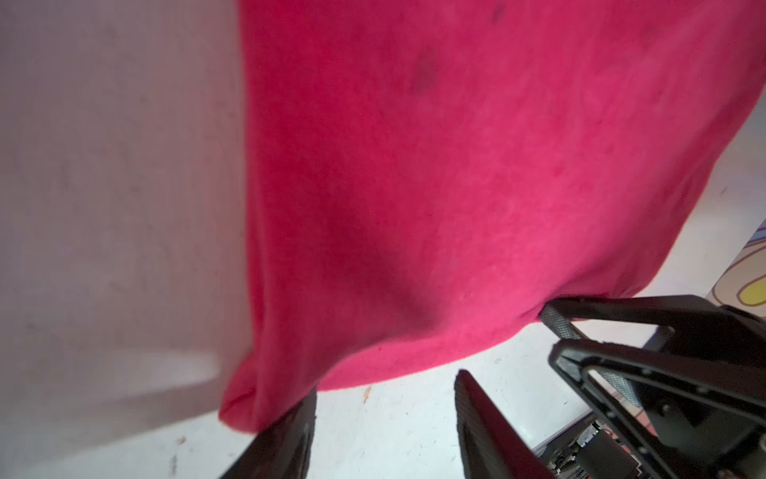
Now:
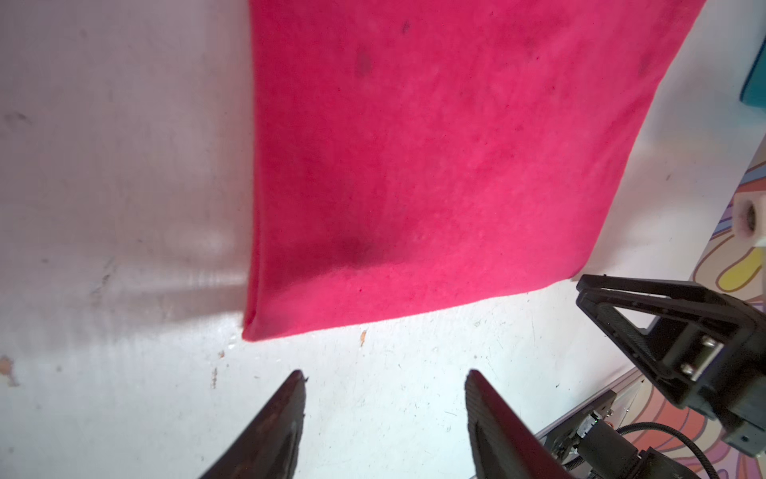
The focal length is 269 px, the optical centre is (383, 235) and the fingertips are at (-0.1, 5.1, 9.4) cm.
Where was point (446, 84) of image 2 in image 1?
[535, 97]
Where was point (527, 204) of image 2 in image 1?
[595, 238]
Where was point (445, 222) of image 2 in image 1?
[501, 274]
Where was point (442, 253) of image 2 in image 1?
[490, 306]
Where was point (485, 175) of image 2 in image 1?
[557, 215]
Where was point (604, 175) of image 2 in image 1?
[684, 193]
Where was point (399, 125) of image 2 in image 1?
[462, 161]
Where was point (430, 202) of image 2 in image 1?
[487, 254]
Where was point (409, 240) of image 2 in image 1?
[454, 301]
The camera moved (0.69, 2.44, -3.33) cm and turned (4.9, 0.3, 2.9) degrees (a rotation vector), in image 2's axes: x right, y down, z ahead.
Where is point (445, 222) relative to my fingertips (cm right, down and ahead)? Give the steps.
In image 1: (501, 274)
Lens distortion: small
With the camera's turn undone = (501, 274) rotated by (-4.9, -0.3, -2.9) degrees = (504, 292)
Disparity in y = 292 − 222 = 70 px
Pixels from centre = 292 − 235 = 57 px
Depth = (focal length × move down − pixels from centre × move ahead) / disparity = (269 × 2.44 − 57 × (-3.33)) / 70 = (656.36 − (-189.81)) / 70 = 846.17 / 70 = 12.1 cm
Right of the camera = (x − centre x) × depth / focal length = (445 − 383) × 12.1 / 269 = 2.8 cm
Down from the camera = (y − centre y) × depth / focal length = (222 − 235) × 12.1 / 269 = -0.6 cm
From the fingertips = (right, down, depth) − fingertips = (2.8, -0.6, 12.1) − (-0.1, 5.1, 9.4) = (2.9, -5.7, 2.7) cm
Between the fingers? no
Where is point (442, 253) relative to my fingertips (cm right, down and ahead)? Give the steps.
In image 1: (490, 306)
Lens distortion: small
With the camera's turn undone = (490, 306) rotated by (-4.9, -0.3, -2.9) degrees = (495, 325)
Disparity in y = 325 − 253 = 72 px
Pixels from centre = 325 − 235 = 90 px
Depth = (focal length × move down − pixels from centre × move ahead) / disparity = (269 × 2.44 − 90 × (-3.33)) / 72 = (656.36 − (-299.7)) / 72 = 956.06 / 72 = 13.3 cm
Right of the camera = (x − centre x) × depth / focal length = (442 − 383) × 13.3 / 269 = 2.9 cm
Down from the camera = (y − centre y) × depth / focal length = (253 − 235) × 13.3 / 269 = 0.9 cm
From the fingertips = (right, down, depth) − fingertips = (2.9, 0.9, 13.3) − (-0.1, 5.1, 9.4) = (3.0, -4.2, 3.9) cm
Between the fingers? no
